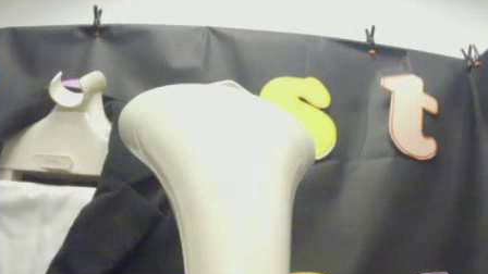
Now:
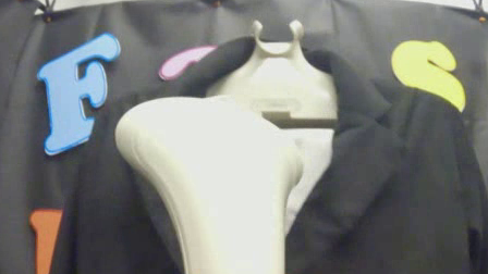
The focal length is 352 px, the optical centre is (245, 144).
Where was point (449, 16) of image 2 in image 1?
[333, 50]
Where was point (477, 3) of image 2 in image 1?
[369, 35]
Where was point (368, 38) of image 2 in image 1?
[239, 74]
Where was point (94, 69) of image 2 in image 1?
out of view
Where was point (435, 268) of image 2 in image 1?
out of view
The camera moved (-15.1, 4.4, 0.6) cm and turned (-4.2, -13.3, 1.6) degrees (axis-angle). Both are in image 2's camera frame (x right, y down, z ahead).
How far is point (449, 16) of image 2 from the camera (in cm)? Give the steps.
In image 1: (333, 50)
Lens distortion: too large to triangulate
Depth ~ 84.9 cm
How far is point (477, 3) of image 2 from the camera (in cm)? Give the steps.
In image 1: (369, 35)
Lens distortion: too large to triangulate
Depth ~ 85.0 cm
